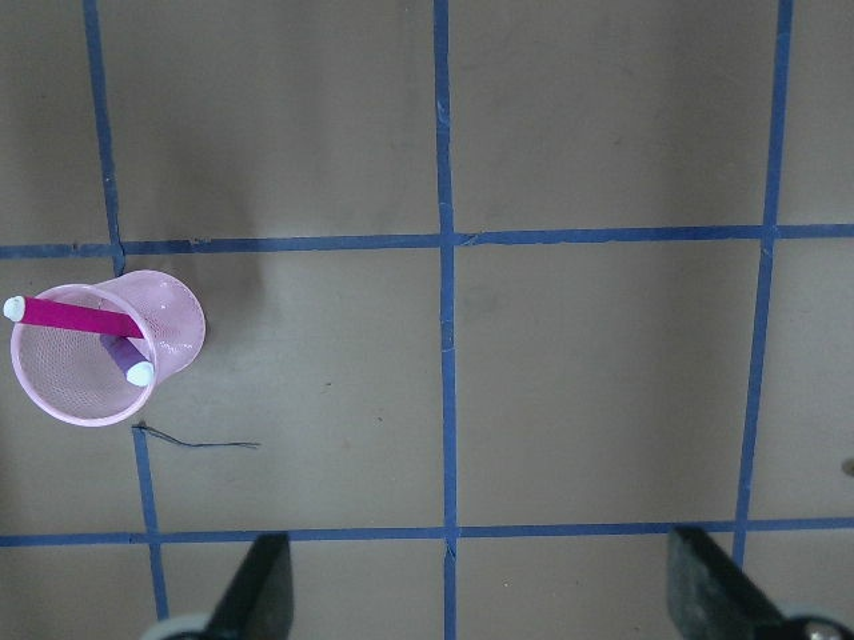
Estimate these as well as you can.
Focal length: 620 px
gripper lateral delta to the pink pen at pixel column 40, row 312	Left 24 centimetres
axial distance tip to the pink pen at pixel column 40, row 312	20 centimetres
